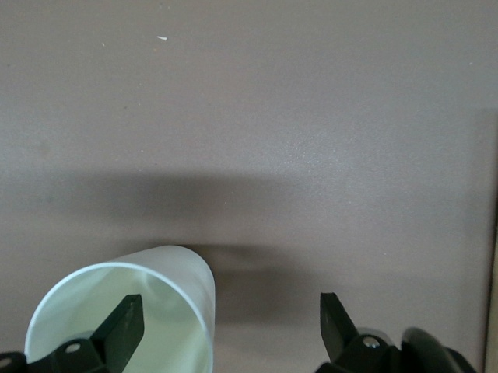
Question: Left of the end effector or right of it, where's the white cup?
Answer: Left

